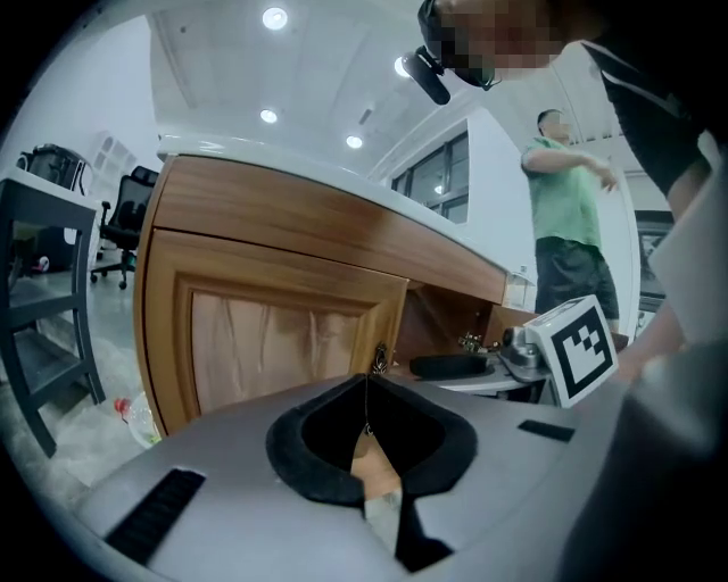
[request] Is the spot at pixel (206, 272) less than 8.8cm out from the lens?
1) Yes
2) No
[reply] 2) No
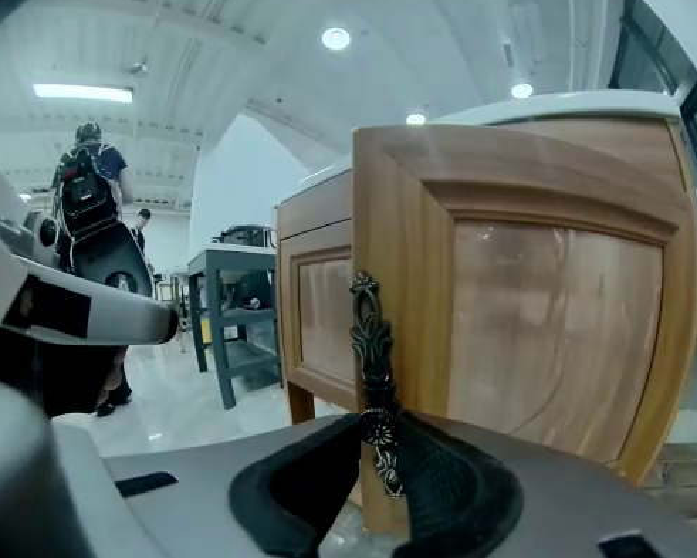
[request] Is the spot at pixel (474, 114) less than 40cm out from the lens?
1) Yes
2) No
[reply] 1) Yes
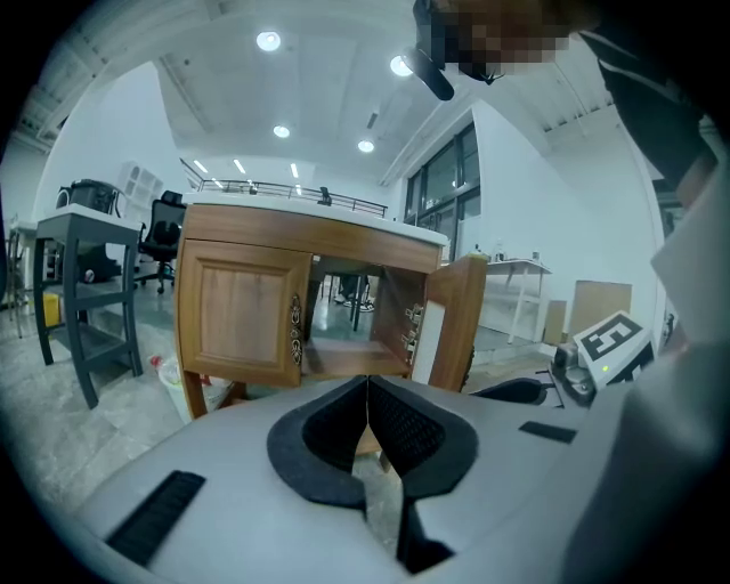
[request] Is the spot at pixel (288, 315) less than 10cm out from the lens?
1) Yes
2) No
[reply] 2) No
